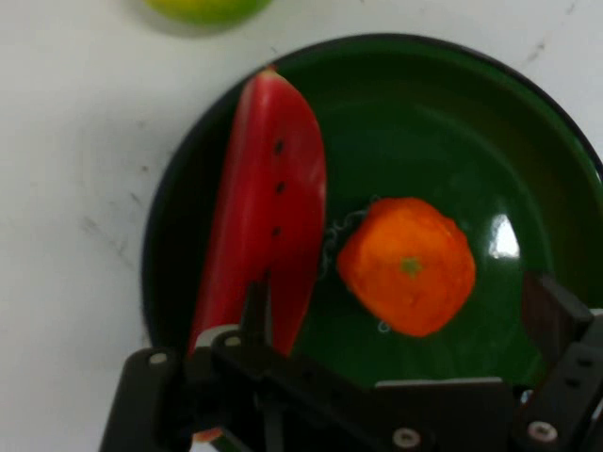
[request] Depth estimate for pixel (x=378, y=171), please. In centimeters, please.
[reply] 28.1 cm
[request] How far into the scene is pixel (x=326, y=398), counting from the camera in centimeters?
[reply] 10.6 cm
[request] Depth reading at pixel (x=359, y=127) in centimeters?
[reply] 27.9 cm
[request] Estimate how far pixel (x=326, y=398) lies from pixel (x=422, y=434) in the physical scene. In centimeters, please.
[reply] 2.1 cm
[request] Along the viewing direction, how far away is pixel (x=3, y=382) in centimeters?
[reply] 31.2 cm
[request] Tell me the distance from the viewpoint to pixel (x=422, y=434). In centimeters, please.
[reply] 9.1 cm
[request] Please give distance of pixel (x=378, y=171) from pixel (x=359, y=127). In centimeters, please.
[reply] 2.4 cm
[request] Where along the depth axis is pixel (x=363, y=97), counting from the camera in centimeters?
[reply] 27.3 cm
